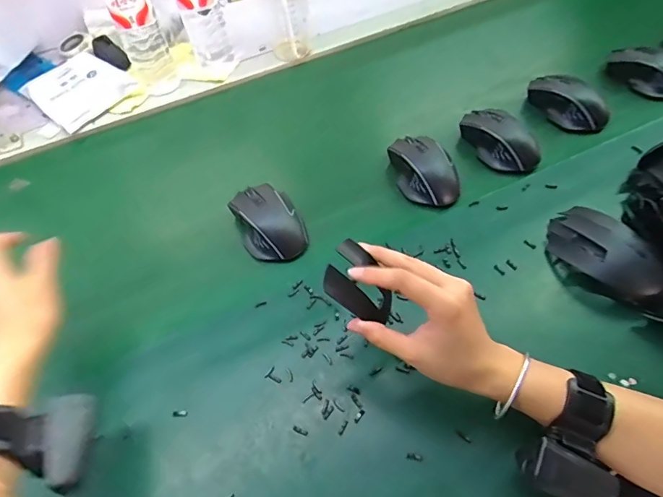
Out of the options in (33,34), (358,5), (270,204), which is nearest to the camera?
(270,204)

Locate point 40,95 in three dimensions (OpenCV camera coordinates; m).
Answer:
(-0.464, -0.244, 0.724)

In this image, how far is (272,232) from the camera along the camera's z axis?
518mm

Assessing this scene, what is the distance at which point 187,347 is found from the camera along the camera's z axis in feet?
1.52

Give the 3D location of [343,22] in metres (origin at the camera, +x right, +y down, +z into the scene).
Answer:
(0.026, -0.507, 1.014)

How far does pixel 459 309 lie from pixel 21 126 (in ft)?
2.49

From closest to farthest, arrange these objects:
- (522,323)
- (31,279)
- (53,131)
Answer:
(31,279)
(522,323)
(53,131)

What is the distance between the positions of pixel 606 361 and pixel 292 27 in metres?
0.66

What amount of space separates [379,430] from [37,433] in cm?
27.5

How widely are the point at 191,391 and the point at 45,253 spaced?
0.626 feet

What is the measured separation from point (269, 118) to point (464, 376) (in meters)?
0.70

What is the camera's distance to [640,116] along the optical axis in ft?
2.02

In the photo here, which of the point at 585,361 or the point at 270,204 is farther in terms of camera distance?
the point at 270,204

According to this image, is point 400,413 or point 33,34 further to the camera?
point 33,34

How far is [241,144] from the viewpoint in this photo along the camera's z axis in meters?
0.93

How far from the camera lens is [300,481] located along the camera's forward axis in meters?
0.39

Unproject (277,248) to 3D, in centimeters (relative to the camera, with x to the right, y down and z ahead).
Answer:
(-6.2, 0.0, 52.2)

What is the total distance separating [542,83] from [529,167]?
160mm

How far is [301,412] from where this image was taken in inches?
16.54

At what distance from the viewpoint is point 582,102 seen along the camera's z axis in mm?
606

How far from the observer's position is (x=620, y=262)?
45.2cm

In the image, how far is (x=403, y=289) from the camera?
1.140 ft
